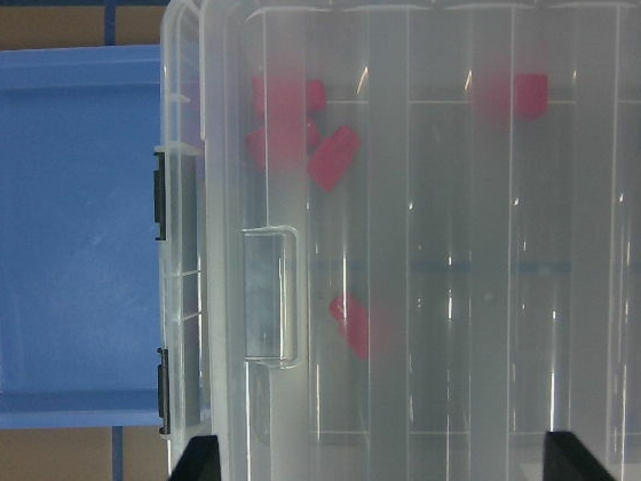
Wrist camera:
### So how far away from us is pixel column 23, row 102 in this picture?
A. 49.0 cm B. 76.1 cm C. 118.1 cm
A. 49.0 cm

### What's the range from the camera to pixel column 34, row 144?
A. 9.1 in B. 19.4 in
B. 19.4 in

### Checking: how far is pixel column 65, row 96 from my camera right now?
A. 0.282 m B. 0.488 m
B. 0.488 m

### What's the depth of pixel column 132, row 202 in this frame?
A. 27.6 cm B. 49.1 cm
B. 49.1 cm

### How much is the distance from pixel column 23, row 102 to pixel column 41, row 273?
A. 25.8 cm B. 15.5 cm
B. 15.5 cm

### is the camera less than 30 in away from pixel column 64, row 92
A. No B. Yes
B. Yes

